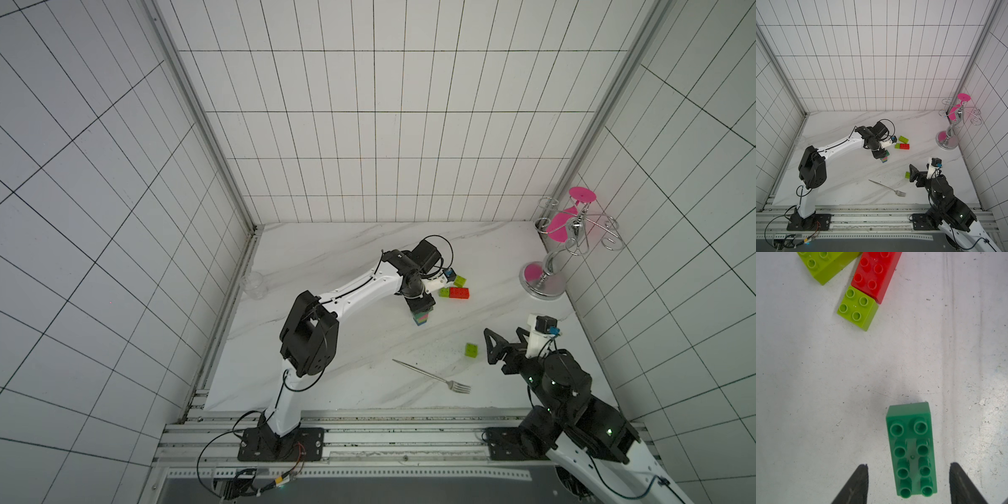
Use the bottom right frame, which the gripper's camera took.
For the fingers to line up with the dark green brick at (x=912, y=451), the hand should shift 0.6 centimeters right.
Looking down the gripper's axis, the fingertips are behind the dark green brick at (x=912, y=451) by 2.2 centimeters.
